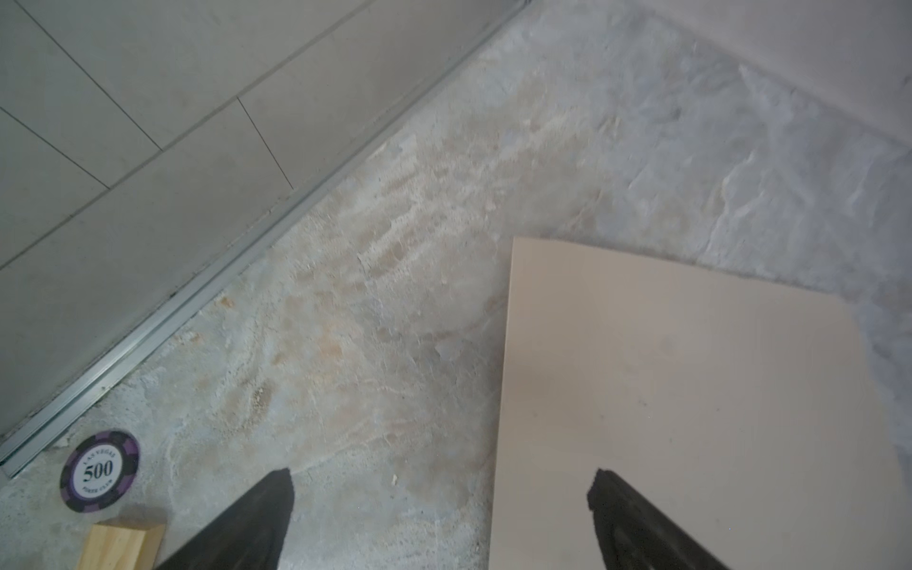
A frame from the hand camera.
Q: If the image is split into two equal columns numbered 0 and 1 from the right, which holds the wooden block near (120, 545), column 1 or column 0?
A: column 1
Q: If the next step is grabbing the purple poker chip near (99, 471), which way, left or right in the camera image, should the gripper head?
A: left
Q: Relative to the wooden block near (120, 545), is steering to the right a move away from or toward it?
A: away from
